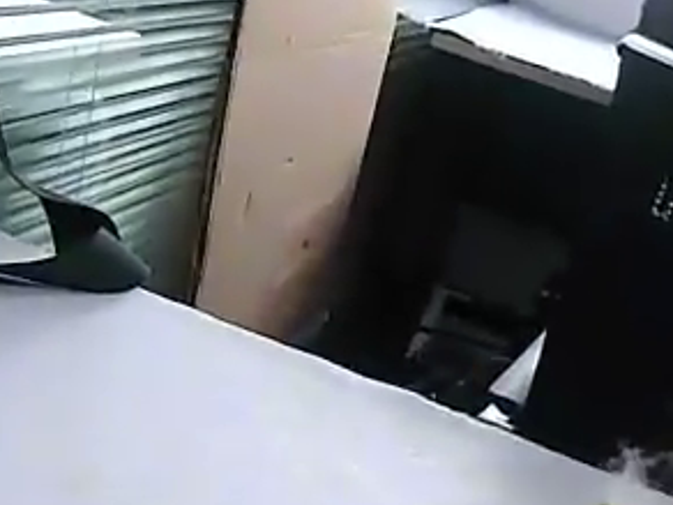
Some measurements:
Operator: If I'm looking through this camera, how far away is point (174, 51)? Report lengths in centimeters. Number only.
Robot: 97.0
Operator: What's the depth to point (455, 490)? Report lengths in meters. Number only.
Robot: 0.460
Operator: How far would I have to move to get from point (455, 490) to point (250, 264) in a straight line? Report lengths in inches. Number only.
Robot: 30.5
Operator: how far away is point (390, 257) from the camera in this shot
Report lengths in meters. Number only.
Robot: 1.778
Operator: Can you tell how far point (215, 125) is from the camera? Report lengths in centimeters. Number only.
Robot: 104.8
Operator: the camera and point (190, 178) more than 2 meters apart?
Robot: No
